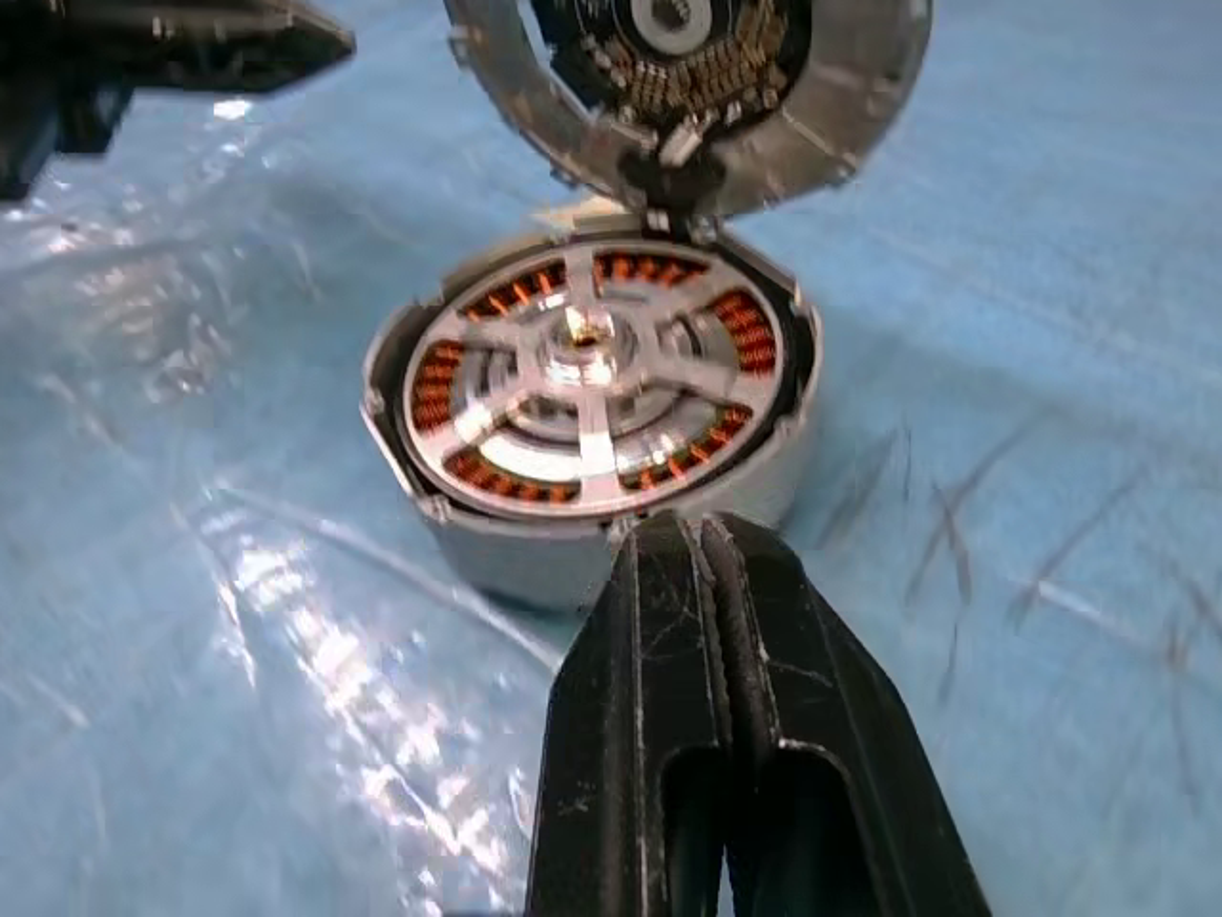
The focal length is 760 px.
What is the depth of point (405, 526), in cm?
17.8
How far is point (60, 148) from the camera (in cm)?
21.6
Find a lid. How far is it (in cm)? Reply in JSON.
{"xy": [694, 109], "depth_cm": 16.0}
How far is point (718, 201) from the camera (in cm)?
17.3
